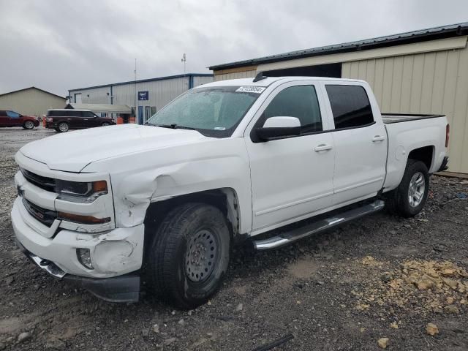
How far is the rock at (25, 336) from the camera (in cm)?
289.5
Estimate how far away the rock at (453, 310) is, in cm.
330.7
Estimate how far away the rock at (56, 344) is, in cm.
284.5
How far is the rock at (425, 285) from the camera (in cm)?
370.7
